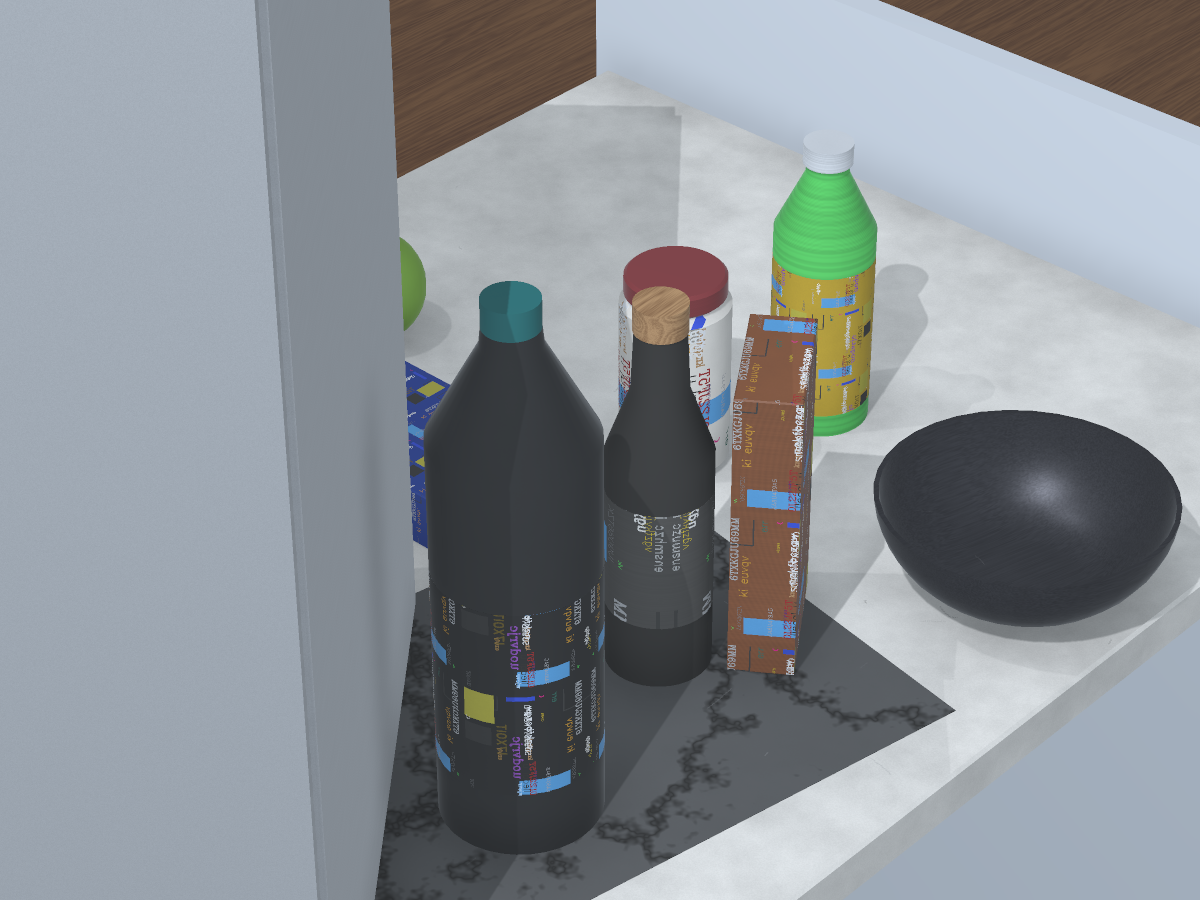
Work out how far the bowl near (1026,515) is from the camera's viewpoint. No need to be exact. I'd say 1.9 meters.
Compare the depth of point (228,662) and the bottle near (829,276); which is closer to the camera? Point (228,662) is the nearer one.
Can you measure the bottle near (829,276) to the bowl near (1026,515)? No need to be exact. About 0.2 meters, straight-line.
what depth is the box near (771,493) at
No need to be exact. Looks like 1.7 meters.
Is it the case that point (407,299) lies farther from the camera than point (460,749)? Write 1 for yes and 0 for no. 1
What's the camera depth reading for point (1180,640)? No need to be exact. I'd say 2.2 meters.
